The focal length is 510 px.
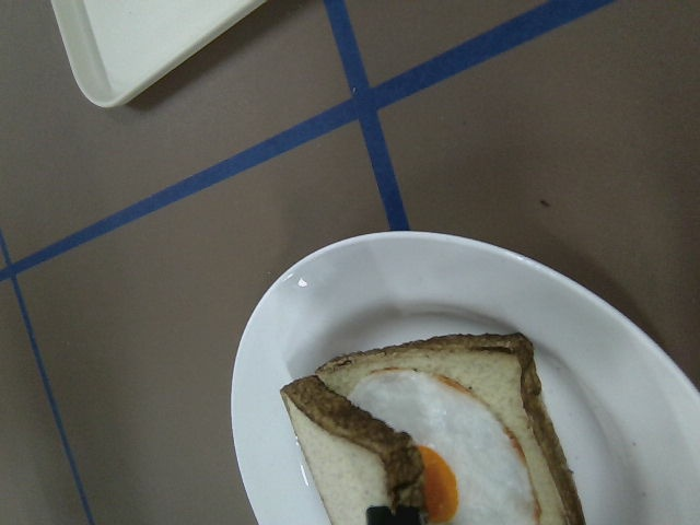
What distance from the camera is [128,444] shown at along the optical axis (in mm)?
406

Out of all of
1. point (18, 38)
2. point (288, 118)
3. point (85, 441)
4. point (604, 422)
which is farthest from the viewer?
point (85, 441)

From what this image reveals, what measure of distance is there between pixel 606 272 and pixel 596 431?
60mm

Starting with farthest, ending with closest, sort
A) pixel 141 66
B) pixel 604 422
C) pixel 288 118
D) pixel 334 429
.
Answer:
pixel 141 66
pixel 288 118
pixel 604 422
pixel 334 429

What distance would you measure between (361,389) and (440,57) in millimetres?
148

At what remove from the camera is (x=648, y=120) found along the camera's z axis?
0.173m

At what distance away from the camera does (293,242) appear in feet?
0.889

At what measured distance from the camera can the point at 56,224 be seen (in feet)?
1.321

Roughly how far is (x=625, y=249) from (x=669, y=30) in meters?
0.075

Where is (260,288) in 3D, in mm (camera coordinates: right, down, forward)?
(-52, 16, 291)

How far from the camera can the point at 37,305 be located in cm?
44.7

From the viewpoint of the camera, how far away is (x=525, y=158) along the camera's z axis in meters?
0.198

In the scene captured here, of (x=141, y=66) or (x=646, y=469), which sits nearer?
(x=646, y=469)

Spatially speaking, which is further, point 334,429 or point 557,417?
point 557,417

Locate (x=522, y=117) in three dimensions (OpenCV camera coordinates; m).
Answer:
(0.066, -0.055, 0.196)

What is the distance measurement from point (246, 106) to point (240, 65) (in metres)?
0.022

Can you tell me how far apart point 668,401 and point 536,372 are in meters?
0.048

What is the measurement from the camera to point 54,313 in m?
0.433

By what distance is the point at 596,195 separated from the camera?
0.186m

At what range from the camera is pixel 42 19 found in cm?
36.1

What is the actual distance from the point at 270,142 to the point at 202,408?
0.620 feet

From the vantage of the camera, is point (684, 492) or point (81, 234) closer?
point (684, 492)

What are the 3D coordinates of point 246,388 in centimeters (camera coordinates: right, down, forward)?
(-5.5, 6.7, 26.5)
